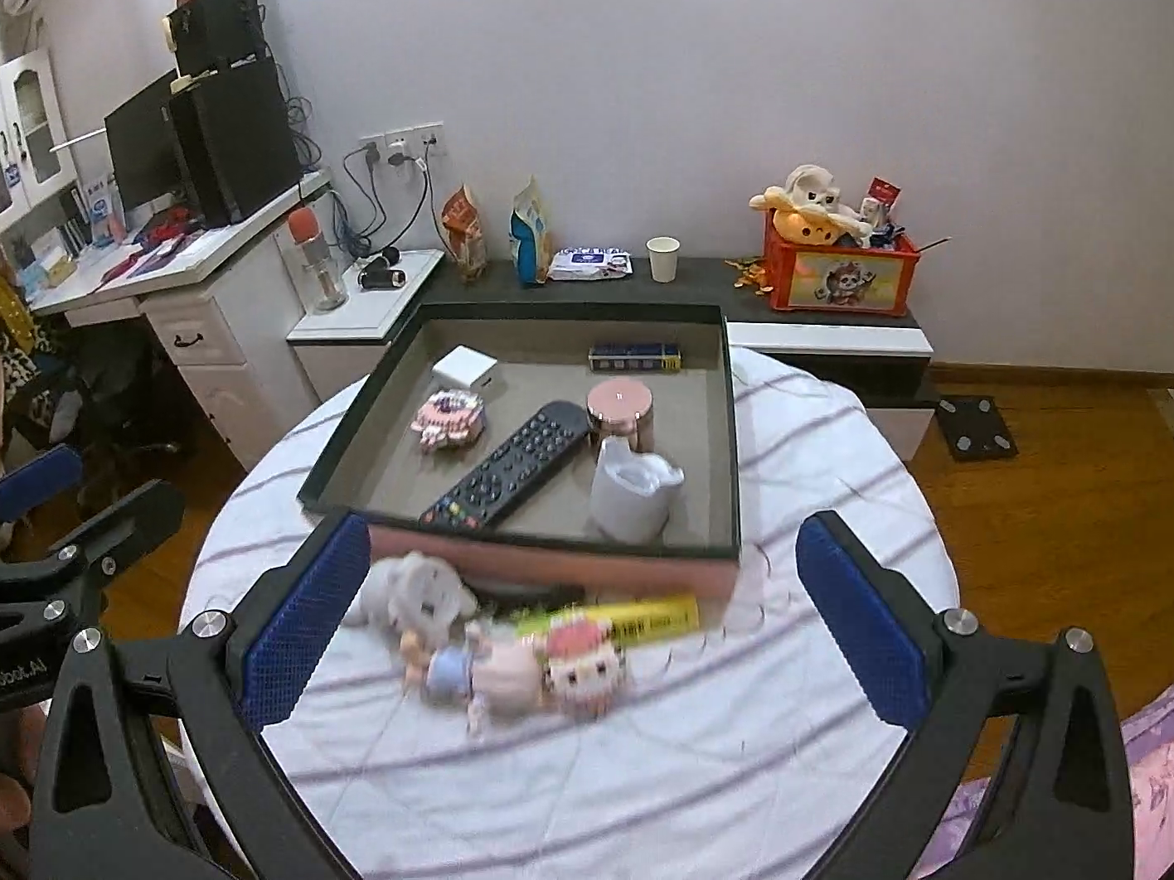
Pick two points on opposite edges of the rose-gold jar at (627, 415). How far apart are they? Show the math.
True span ≈ 4.2 cm
Opposite edges: (588, 415), (652, 415)
Span in pixels = 652 - 588 = 64 px
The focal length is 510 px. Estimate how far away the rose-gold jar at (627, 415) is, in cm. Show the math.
Depth = focal length * true span / span in pixels = 510 * 4.2 / 64 = 33.5 cm
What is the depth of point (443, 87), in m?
1.063
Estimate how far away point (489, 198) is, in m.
1.238
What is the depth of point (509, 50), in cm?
99.1
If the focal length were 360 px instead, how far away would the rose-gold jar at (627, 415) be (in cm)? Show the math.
Depth = focal length * true span / span in pixels = 360 * 4.2 / 64 = 23.6 cm
